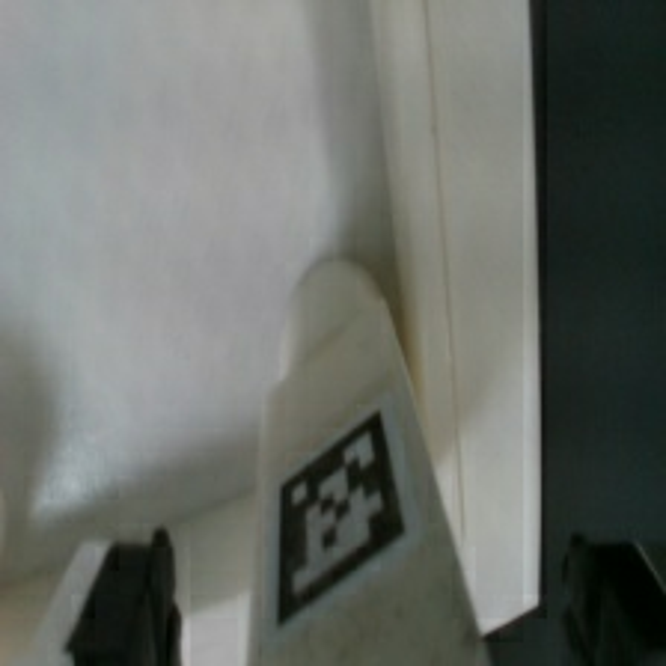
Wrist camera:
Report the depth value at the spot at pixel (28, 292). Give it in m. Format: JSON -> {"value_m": 0.122}
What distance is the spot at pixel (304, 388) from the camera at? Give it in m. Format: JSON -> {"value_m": 0.102}
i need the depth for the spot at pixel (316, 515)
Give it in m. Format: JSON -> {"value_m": 0.079}
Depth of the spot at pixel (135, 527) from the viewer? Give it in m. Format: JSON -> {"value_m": 0.140}
